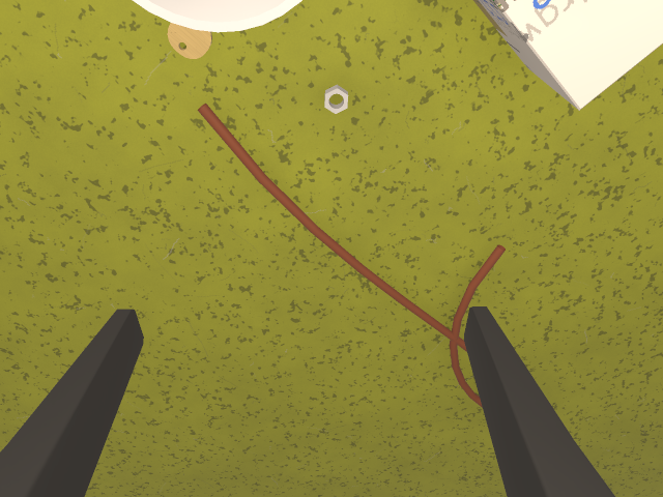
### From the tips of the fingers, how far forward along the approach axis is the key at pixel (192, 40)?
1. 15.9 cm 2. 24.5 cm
1. 15.9 cm

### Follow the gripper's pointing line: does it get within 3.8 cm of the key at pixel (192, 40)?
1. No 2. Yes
1. No

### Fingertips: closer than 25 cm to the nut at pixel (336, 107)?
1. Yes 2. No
1. Yes

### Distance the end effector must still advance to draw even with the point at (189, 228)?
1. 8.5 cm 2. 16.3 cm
2. 16.3 cm

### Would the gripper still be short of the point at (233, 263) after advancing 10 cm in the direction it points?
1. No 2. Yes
2. Yes

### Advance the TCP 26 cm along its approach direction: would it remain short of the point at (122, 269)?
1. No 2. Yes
1. No

